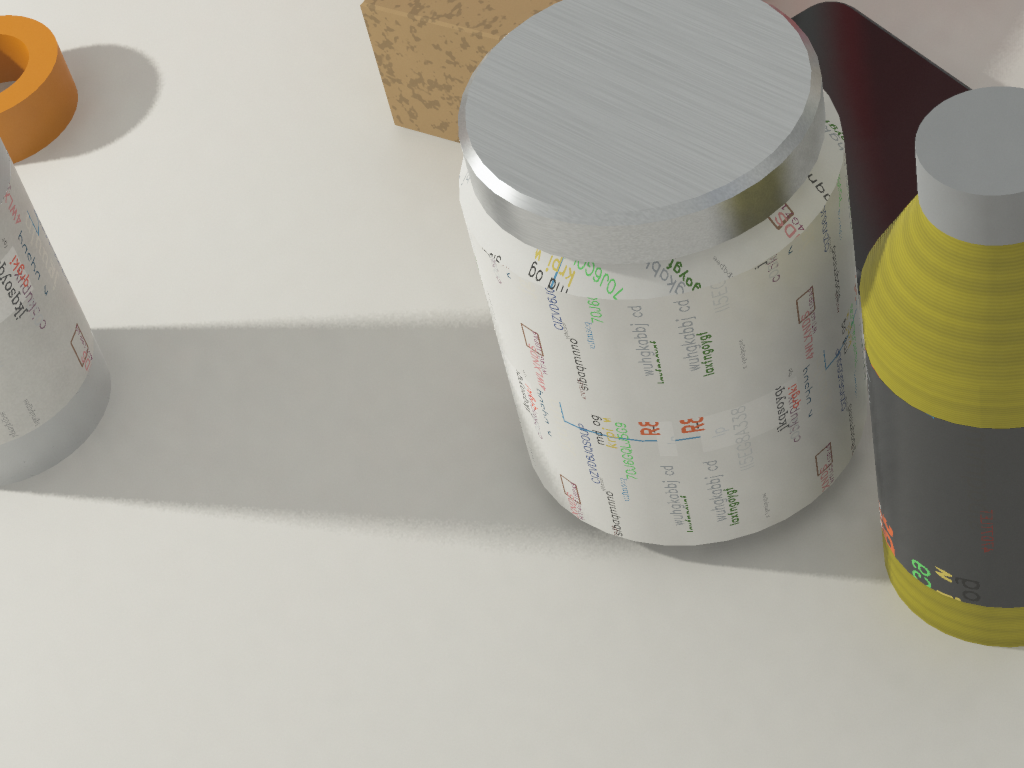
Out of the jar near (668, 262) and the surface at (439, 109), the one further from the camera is the surface at (439, 109).
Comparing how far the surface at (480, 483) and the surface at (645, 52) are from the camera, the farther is the surface at (480, 483).
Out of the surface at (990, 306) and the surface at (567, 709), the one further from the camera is the surface at (567, 709).
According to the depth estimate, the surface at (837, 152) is 47 centimeters from the camera.
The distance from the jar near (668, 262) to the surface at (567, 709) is 11 centimeters.
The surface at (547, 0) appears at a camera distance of 59 centimeters.
